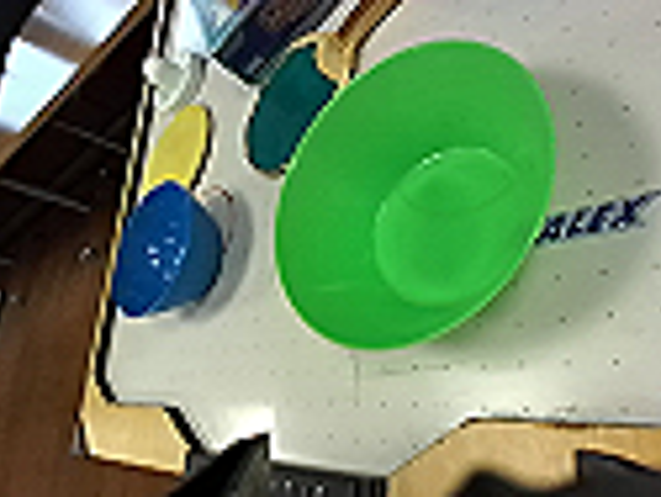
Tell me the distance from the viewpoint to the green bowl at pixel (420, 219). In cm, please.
36.8 centimeters
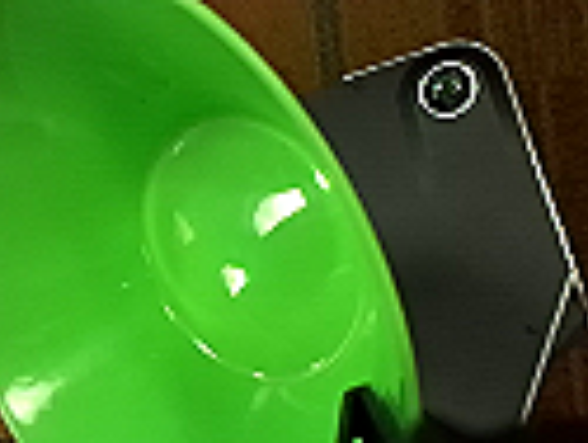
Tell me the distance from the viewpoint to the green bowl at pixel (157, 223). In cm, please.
18.6 centimeters
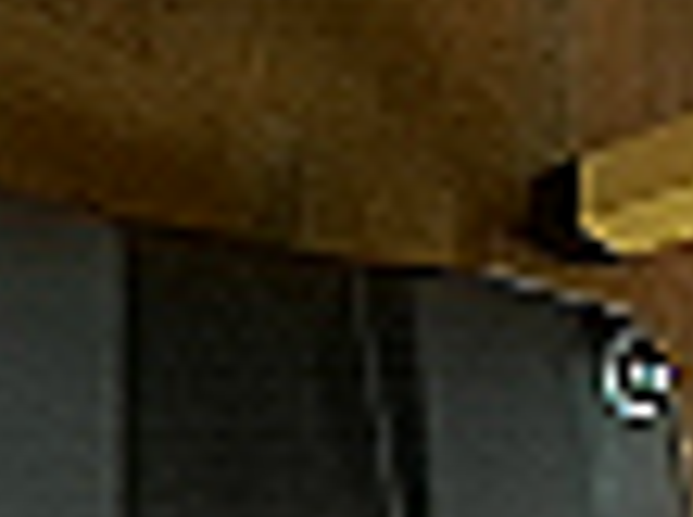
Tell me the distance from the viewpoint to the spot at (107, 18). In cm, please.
93.0 centimeters
